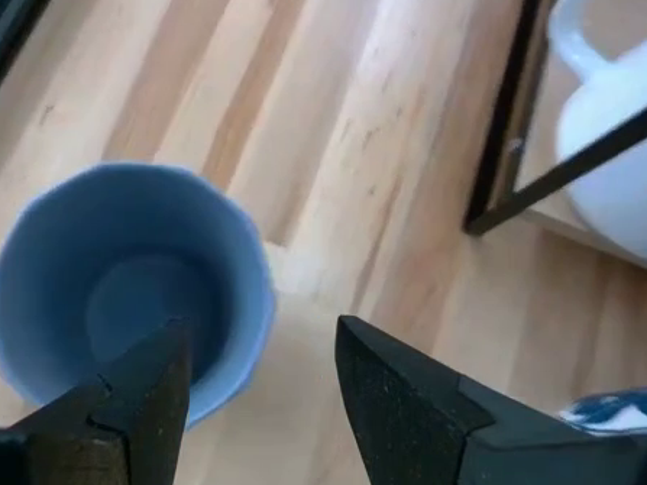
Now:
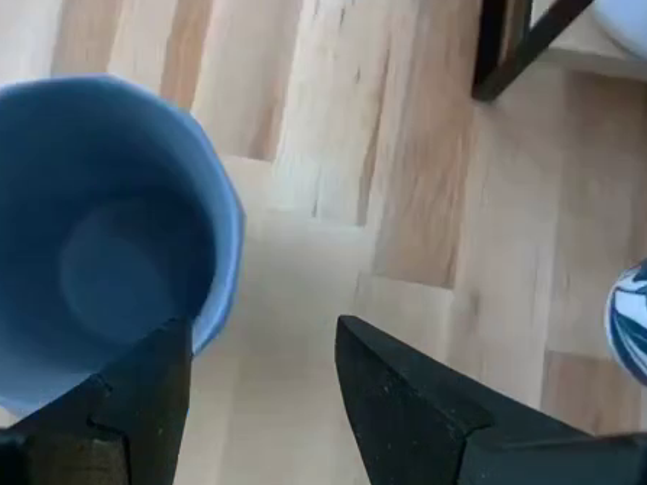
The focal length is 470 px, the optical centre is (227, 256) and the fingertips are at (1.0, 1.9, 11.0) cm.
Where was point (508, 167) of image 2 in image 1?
[484, 294]
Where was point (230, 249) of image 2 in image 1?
[261, 314]
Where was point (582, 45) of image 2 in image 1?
[555, 214]
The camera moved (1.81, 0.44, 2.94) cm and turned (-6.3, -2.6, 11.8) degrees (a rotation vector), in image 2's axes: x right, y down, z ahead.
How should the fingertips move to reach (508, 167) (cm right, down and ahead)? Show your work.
In image 1: (484, 294)
Lens distortion: small
Corrected for the turn = (484, 294) rotated by (6.3, 2.6, -11.8) degrees = (510, 186)
Disparity in y = 186 − 167 = 19 px
Pixels from centre = 186 − 256 = -70 px
Depth = (focal length × move down − pixels from centre × move ahead) / disparity = (470 × 0.44 − (-70) × 2.94) / 19 = (206.8 − (-205.8)) / 19 = 412.6 / 19 = 21.7 cm
Right of the camera = (x − centre x) × depth / focal length = (508 − 227) × 21.7 / 470 = 13.0 cm
Down from the camera = (y − centre y) × depth / focal length = (167 − 256) × 21.7 / 470 = -4.1 cm
From the fingertips = (right, down, depth) − fingertips = (13.0, -4.1, 21.7) − (1.0, 1.9, 11.0) = (12.0, -6.0, 10.7) cm
Would the fingertips close on that exact spot? no
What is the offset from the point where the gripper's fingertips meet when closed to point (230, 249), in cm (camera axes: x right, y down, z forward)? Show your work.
In image 1: (261, 314)
Lens distortion: small
Corrected for the turn = (261, 314) rotated by (6.3, 2.6, -11.8) degrees = (288, 252)
Disparity in x = 288 − 230 = 58 px
Pixels from centre = 288 − 227 = 61 px
Depth = (focal length × move right − pixels from centre × move ahead) / disparity = (470 × 1.81 − 61 × 2.94) / 58 = (850.7 − 179.34) / 58 = 671.36 / 58 = 11.6 cm
Right of the camera = (x − centre x) × depth / focal length = (230 − 227) × 11.6 / 470 = 0.1 cm
Down from the camera = (y − centre y) × depth / focal length = (249 − 256) × 11.6 / 470 = -0.2 cm
From the fingertips = (right, down, depth) − fingertips = (0.1, -0.2, 11.6) − (1.0, 1.9, 11.0) = (-0.9, -2.1, 0.6) cm
Would the fingertips close on that exact spot? maybe
